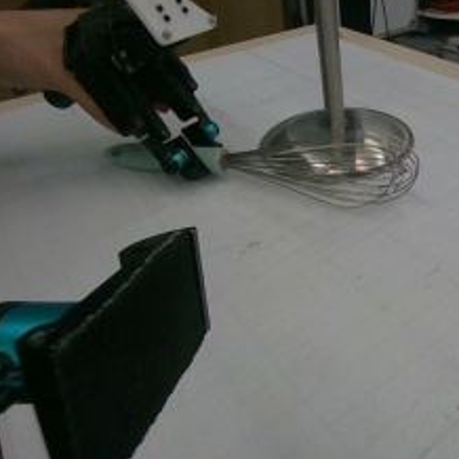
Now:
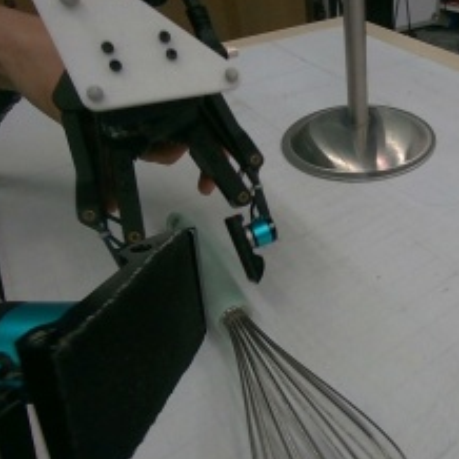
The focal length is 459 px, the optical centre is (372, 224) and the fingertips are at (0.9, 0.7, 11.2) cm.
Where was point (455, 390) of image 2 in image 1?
[439, 385]
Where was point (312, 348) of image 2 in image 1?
[294, 350]
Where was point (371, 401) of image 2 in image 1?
[354, 400]
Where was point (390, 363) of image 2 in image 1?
[373, 361]
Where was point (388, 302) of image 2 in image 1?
[370, 300]
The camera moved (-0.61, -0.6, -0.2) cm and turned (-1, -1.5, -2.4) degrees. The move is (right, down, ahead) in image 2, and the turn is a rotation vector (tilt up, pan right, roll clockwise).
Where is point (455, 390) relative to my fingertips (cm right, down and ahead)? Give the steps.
Same point in image 1: (439, 385)
Lens distortion: small
Corrected for the turn = (439, 385) rotated by (1, 1.5, 2.4) degrees = (444, 380)
Shift in x = 444 - 455 = -11 px
Pixels from centre = 444 - 372 = 72 px
Depth = (focal length * move right - pixels from centre * move ahead) / shift = (459 * (-0.61) - 72 * (-0.2)) / (-11) = (-279.99 - (-14.4)) / (-11) = -265.59 / (-11) = 24.1 cm
Right of the camera = (x - centre x) * depth / focal length = (455 - 372) * 24.1 / 459 = 4.4 cm
Down from the camera = (y - centre y) * depth / focal length = (390 - 224) * 24.1 / 459 = 8.7 cm
Offset = (right, down, depth) - fingertips = (4.4, 8.7, 24.1) - (0.9, 0.7, 11.2) = (3.5, 8.0, 12.9) cm
Would closing now pinch that exact spot? no
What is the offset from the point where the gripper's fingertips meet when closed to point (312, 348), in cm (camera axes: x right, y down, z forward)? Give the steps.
Same point in image 1: (294, 350)
Lens distortion: small, but there's too little parallax to triangulate reliably
Depth ~ 25.7 cm
Right of the camera = (x - centre x) * depth / focal length = (312 - 372) * 25.7 / 459 = -3.4 cm
Down from the camera = (y - centre y) * depth / focal length = (348 - 224) * 25.7 / 459 = 6.9 cm
Offset = (right, down, depth) - fingertips = (-3.4, 6.9, 25.7) - (0.9, 0.7, 11.2) = (-4.3, 6.2, 14.5) cm
Would closing now pinch that exact spot? no
